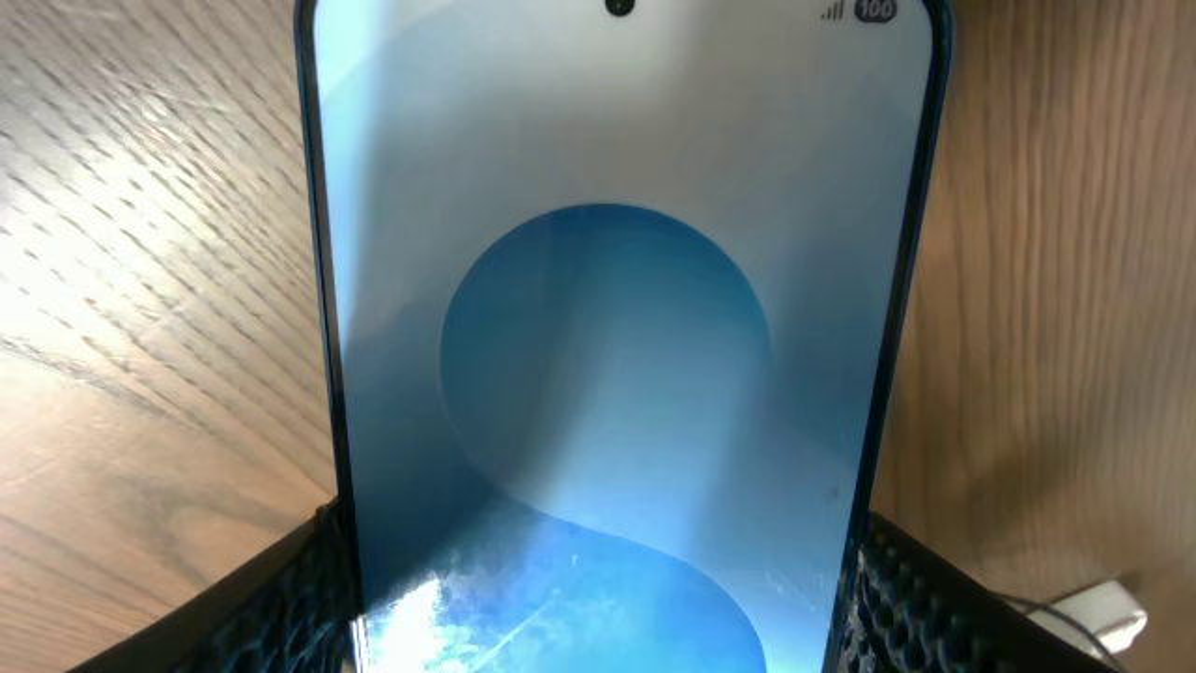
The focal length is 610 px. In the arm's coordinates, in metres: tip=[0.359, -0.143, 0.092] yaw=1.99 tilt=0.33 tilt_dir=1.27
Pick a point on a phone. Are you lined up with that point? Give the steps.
Phone: pixel (617, 174)
Going straight down, the gripper lands at: (596, 552)
Error right in the picture: about 0.006 m
Error up in the picture: about 0.055 m
Picture right, in the arm's axes = (cos(yaw), sin(yaw)) = (cos(1.99), sin(1.99)) = (-0.407, 0.913)
Picture up, in the arm's axes = (-sin(yaw), cos(yaw)) = (-0.913, -0.407)
Move = error right * picture right + error up * picture up = 0.006 * (-0.407, 0.913) + 0.055 * (-0.913, -0.407) = (-0.053, -0.017) m
Goal = tip + move = (0.359, -0.143) + (-0.053, -0.017) = (0.306, -0.160) m
Length of the move = sqrt((-0.053)^2 + (-0.017)^2) = 0.056 m
Lined up (within 0.02 m)? 0.056 >= 0.02, so no
